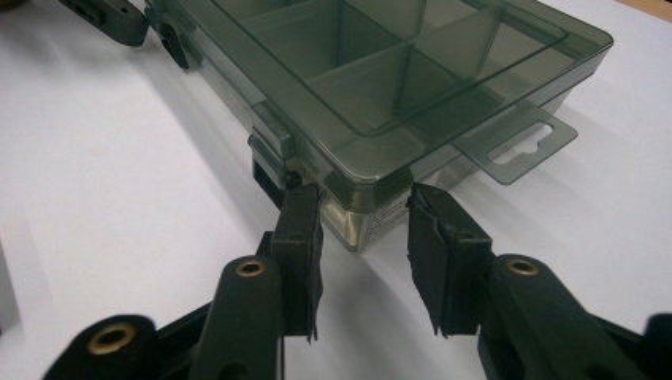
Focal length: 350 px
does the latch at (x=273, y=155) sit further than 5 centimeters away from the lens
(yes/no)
Yes.
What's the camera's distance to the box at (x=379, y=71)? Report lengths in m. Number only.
0.118
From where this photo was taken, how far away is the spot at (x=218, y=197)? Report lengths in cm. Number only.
14.4
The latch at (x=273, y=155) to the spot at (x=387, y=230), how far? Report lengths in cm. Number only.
5.6
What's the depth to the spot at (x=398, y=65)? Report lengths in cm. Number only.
12.3
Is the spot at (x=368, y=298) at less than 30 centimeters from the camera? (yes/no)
Yes.
